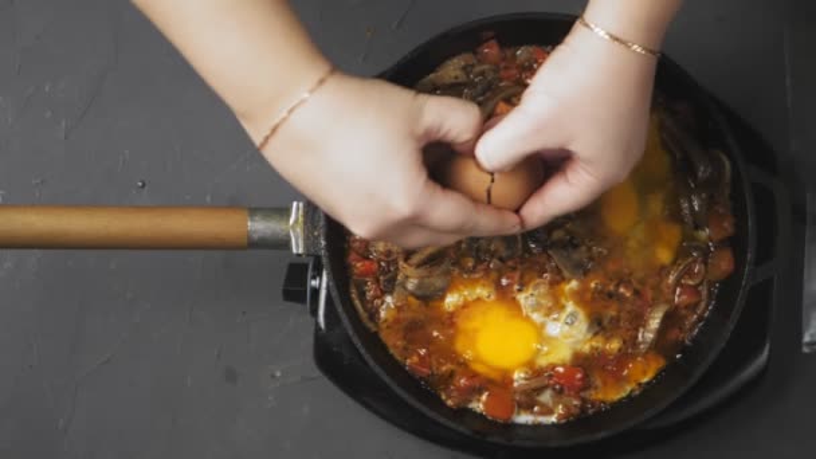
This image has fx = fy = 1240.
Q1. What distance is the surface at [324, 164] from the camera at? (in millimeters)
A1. 628 millimeters

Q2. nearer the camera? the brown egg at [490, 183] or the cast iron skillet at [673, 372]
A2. the brown egg

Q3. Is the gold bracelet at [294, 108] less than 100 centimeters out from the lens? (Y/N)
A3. Y

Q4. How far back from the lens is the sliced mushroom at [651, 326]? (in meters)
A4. 0.775 meters

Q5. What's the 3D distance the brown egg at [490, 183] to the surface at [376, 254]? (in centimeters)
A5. 15.0 centimeters

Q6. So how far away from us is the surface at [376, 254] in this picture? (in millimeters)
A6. 791 millimeters

